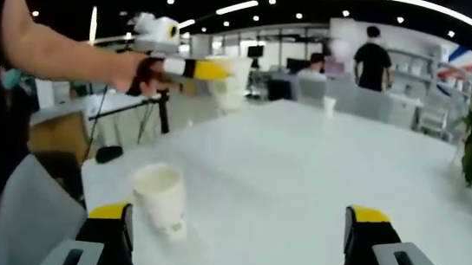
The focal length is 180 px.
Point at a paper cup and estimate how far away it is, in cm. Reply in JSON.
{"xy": [226, 91], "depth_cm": 27.6}
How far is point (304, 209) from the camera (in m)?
0.304
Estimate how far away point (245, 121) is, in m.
0.786
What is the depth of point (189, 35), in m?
5.422
